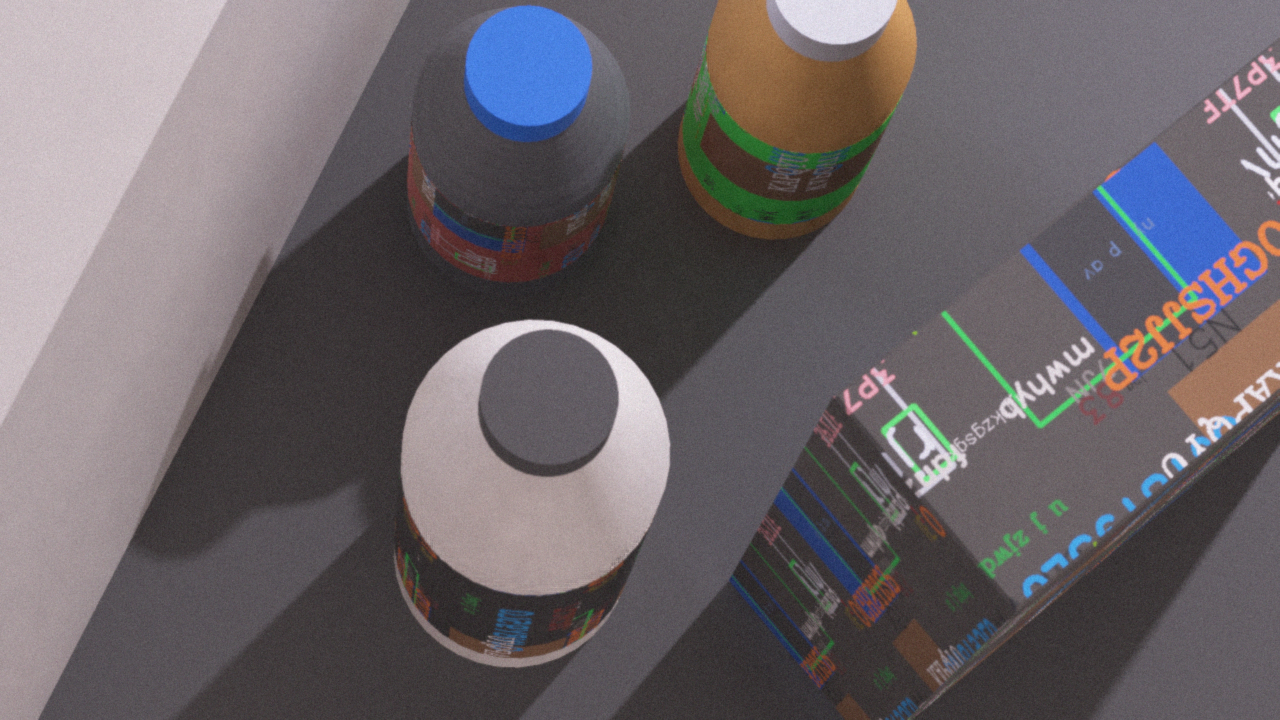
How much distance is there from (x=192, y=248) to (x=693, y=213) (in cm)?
19.1

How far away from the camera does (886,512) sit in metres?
0.798

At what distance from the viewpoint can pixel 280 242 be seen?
0.981 meters

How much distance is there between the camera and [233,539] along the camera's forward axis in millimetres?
968

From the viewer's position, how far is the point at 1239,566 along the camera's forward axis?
988 mm

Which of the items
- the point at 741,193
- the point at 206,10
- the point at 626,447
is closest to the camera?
the point at 206,10

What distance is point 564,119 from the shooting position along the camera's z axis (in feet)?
2.912

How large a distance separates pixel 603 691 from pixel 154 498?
12.7cm

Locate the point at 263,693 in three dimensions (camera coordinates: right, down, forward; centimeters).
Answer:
(-9.7, 8.6, 95.9)

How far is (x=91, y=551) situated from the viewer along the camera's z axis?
910 mm

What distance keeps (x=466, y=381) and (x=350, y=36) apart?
13.3 centimetres

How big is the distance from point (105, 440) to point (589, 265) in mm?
182

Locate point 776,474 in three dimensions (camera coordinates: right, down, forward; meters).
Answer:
(0.036, 0.030, 0.984)

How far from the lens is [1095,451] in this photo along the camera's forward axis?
2.539 ft

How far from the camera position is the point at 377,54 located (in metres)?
0.994

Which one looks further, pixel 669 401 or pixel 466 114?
pixel 669 401
